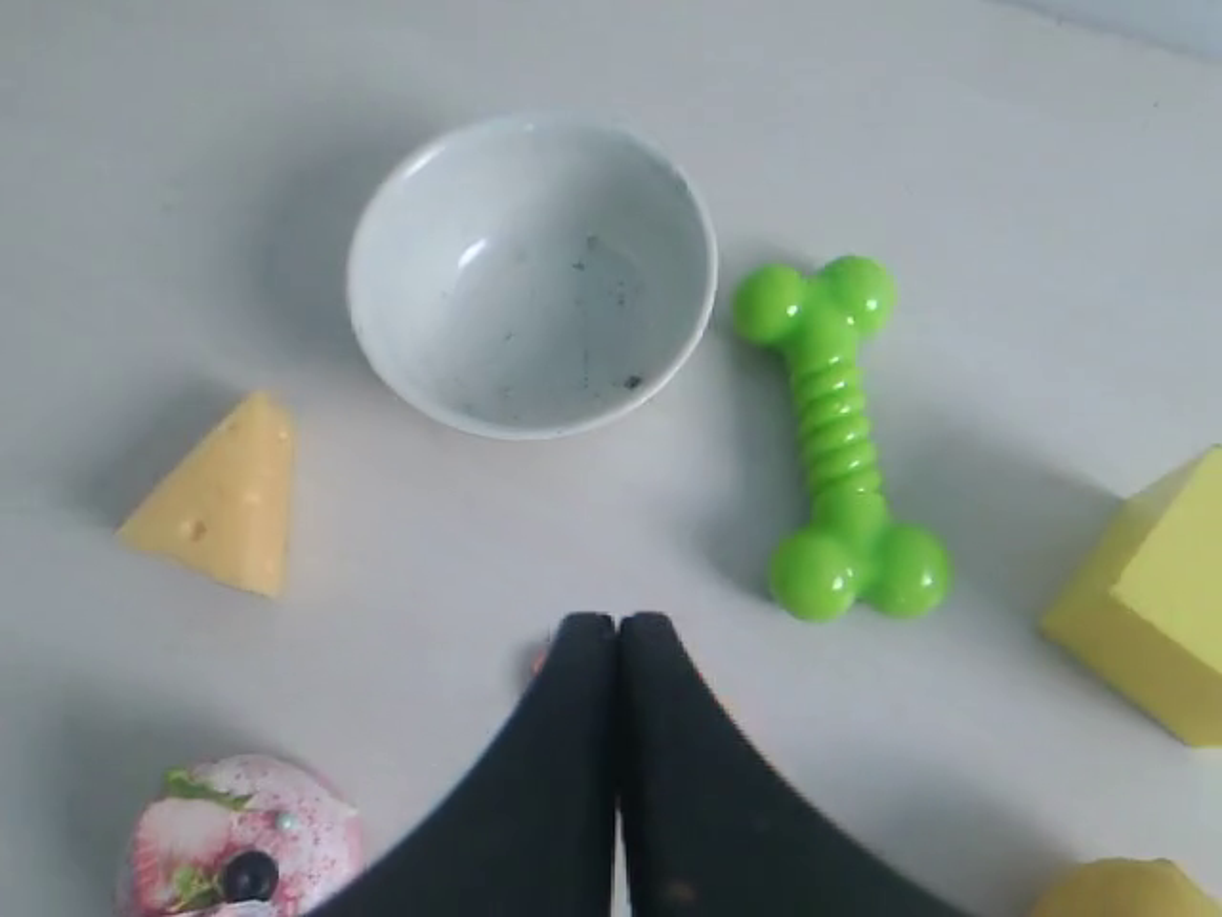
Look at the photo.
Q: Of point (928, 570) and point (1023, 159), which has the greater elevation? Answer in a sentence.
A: It's point (928, 570).
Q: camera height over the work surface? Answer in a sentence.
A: It's 336 millimeters up.
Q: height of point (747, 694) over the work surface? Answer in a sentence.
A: Its height is 0 millimeters.
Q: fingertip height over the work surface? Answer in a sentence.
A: The tips are 212 millimeters up.
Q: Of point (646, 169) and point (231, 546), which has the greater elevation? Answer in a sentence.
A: It's point (646, 169).
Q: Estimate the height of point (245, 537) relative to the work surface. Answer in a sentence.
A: It's 30 millimeters up.
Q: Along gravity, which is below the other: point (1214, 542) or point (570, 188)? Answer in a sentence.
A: Point (570, 188) is lower.
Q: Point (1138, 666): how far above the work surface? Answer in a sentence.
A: It's 32 millimeters up.
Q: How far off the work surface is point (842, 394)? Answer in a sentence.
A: It's 30 millimeters up.
